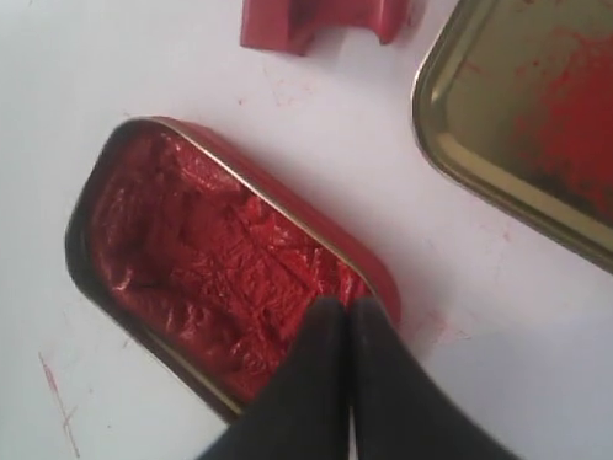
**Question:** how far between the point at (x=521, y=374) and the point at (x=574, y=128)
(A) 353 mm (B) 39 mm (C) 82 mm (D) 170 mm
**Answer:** (C)

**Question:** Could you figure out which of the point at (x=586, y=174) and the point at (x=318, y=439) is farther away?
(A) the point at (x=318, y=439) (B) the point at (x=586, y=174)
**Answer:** (B)

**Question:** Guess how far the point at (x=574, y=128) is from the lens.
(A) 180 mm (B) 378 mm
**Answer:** (A)

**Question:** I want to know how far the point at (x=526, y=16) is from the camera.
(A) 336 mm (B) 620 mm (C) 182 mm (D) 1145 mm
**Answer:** (C)

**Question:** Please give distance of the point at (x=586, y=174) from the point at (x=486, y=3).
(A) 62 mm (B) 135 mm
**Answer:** (A)

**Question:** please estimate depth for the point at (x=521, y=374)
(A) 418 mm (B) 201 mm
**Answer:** (B)

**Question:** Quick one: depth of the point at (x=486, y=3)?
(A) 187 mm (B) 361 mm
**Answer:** (A)

